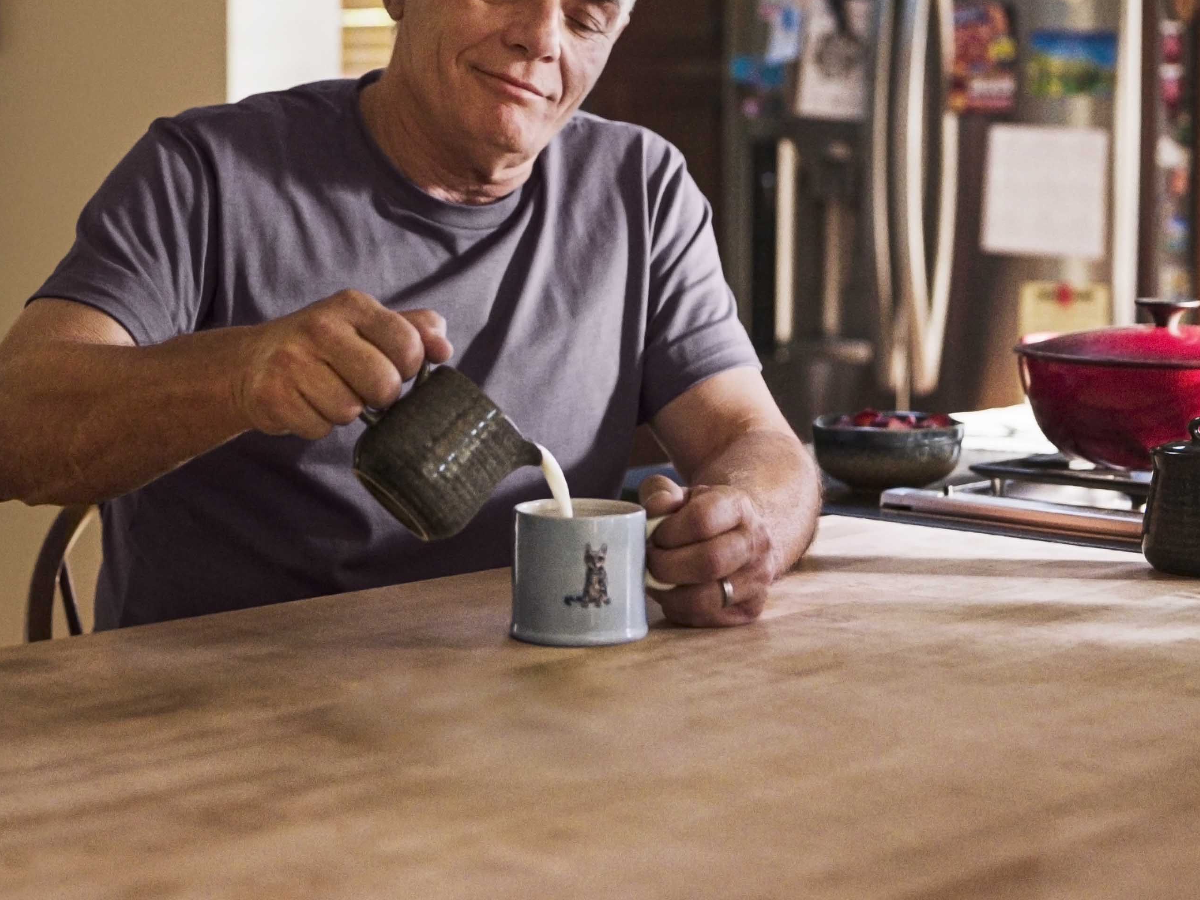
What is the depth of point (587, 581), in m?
1.244
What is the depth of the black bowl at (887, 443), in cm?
181.7
